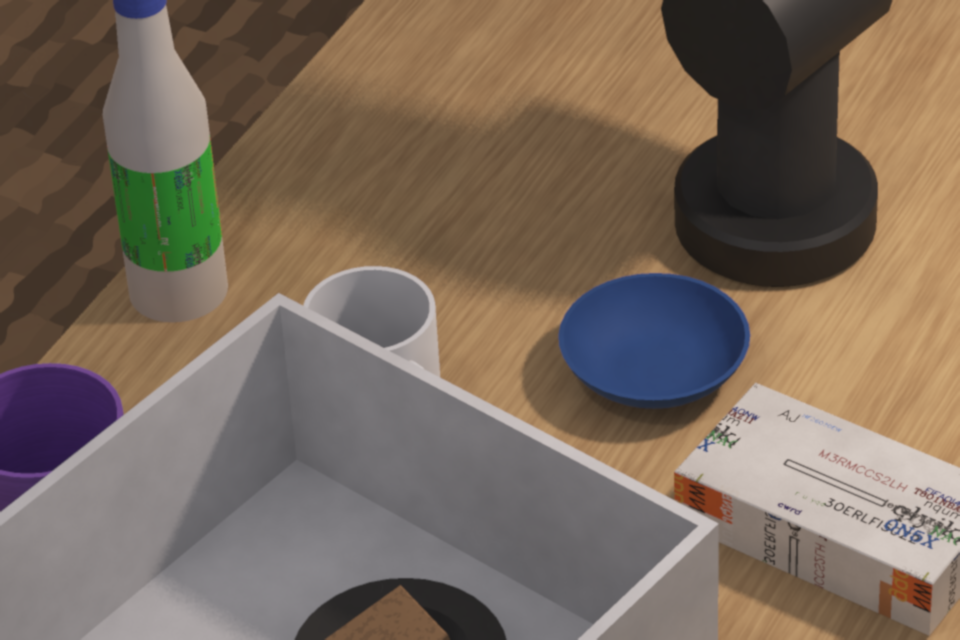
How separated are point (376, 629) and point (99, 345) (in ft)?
1.421

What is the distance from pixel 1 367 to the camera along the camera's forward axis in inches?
120.79

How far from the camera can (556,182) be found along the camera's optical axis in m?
2.132

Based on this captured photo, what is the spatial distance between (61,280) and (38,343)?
3.46 inches

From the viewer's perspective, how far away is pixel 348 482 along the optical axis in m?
1.925

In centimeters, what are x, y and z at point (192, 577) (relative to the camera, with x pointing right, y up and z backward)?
(-15.8, -14.2, -188.1)

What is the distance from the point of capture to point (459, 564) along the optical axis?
1880mm

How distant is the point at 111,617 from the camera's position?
1861mm

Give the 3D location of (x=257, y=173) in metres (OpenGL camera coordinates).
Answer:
(-0.140, 0.092, -2.151)

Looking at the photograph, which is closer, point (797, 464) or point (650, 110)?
point (797, 464)

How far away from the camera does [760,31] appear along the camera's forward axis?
1.926 m

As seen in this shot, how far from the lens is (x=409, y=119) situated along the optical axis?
218.6 cm

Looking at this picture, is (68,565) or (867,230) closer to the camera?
(68,565)

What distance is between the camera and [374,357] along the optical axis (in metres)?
1.838

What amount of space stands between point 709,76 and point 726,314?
140 mm

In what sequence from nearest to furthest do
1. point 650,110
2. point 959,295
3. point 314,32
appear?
point 959,295 < point 650,110 < point 314,32

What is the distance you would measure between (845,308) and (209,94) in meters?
1.430
